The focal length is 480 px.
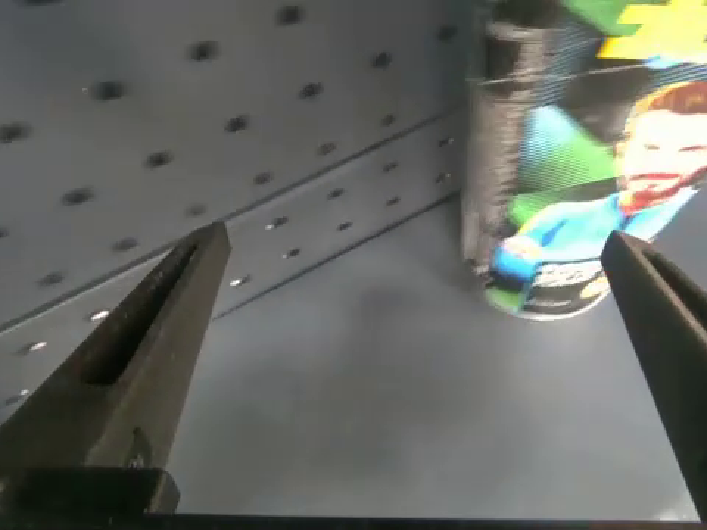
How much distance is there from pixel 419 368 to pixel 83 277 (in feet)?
0.407

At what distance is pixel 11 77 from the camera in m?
0.109

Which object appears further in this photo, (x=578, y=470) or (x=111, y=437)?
(x=578, y=470)

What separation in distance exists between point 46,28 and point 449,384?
0.162m

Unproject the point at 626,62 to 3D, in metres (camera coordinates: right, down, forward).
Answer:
(0.061, -0.045, 0.104)

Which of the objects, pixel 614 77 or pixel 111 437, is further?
pixel 614 77

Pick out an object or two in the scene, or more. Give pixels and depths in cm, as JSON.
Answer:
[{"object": "can", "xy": [584, 162], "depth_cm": 13.0}]

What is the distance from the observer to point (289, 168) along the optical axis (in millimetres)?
169

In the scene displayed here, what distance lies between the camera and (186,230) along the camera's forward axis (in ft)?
0.551

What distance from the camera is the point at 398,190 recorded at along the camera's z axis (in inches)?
8.16

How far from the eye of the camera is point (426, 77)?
0.165 m

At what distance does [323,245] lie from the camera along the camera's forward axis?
8.31 inches

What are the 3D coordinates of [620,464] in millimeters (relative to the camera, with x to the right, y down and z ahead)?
(94, 70, 162)

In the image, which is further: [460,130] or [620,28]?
[460,130]

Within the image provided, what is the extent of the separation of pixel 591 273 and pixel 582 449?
0.063 meters

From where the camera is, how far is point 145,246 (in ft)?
0.542

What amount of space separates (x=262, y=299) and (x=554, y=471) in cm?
13.4

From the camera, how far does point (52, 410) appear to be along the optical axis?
75mm
